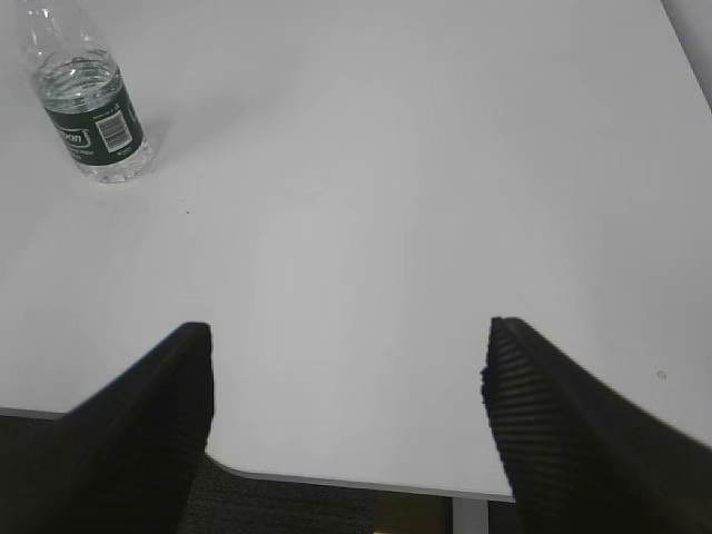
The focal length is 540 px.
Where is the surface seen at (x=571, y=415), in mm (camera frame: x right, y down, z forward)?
(32, 25, 82)

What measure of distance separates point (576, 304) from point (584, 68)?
0.912ft

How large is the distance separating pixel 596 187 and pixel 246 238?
0.960 ft

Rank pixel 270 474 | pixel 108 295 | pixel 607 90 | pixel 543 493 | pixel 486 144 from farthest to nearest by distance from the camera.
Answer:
1. pixel 607 90
2. pixel 486 144
3. pixel 108 295
4. pixel 270 474
5. pixel 543 493

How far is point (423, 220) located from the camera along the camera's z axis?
433mm

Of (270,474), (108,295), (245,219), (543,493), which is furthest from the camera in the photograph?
(245,219)

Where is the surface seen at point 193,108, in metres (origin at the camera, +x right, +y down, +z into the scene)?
(-0.148, -0.123, 0.491)

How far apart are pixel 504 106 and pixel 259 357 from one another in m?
0.33

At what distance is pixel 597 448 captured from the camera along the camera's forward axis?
2.87 inches

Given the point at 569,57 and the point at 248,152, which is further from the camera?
the point at 569,57

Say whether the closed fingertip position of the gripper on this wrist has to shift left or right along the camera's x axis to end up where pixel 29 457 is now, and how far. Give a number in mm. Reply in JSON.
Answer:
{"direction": "left", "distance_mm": 42}

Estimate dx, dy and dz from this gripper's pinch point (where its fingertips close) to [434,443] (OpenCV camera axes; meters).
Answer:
(0.047, 0.095, 0.214)

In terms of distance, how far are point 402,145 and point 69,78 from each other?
0.26 metres

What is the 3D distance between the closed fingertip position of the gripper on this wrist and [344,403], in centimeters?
23.7

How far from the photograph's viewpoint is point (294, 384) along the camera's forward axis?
352 mm

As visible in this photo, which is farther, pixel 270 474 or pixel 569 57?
pixel 569 57

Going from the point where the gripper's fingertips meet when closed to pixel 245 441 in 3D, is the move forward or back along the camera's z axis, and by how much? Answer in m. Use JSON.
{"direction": "forward", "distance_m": 0.210}

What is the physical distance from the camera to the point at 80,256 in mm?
398

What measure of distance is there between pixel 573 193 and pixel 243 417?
12.39 inches

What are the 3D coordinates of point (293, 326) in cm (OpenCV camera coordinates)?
(-4.5, 5.5, 37.5)

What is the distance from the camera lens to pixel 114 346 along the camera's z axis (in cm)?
36.1

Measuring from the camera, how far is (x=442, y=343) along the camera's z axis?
37.3 cm

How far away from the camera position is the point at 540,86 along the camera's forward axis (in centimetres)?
53.2

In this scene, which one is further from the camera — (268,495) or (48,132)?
(268,495)

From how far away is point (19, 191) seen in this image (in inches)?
16.79

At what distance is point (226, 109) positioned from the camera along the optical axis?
1.615ft

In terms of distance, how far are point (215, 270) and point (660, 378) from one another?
31.4 cm
